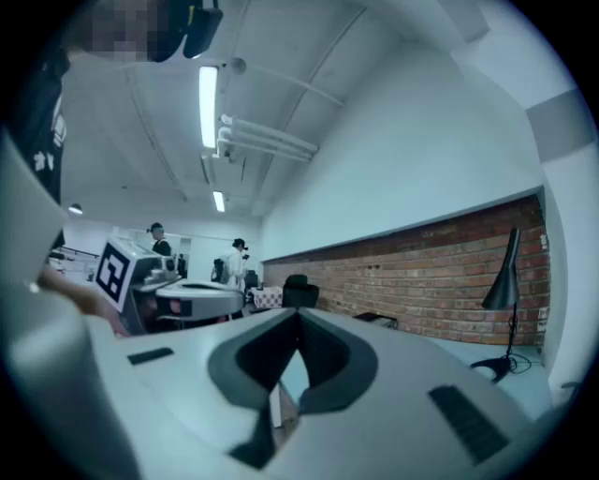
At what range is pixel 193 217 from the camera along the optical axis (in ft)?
13.288

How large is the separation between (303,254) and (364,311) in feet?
4.065

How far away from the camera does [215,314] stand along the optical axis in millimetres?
135

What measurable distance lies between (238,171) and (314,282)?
2143 millimetres

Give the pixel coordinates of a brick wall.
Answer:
(440, 280)

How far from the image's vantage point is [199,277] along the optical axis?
385.1 centimetres

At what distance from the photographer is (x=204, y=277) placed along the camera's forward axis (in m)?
3.910

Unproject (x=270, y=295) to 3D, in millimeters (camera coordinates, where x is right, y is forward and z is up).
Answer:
(-504, 2243, -979)

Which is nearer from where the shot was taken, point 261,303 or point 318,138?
point 318,138

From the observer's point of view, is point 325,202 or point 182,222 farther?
point 182,222

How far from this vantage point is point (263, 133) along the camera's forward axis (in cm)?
159.5

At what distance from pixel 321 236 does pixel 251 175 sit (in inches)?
94.60

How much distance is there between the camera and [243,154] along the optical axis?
7.421 ft

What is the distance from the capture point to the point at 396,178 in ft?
2.403

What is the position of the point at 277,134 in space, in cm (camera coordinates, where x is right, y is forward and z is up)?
(-27.5, 148.9, 127.5)

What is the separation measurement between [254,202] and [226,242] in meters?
1.705

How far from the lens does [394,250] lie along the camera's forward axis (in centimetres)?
84.8

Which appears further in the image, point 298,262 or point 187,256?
point 187,256
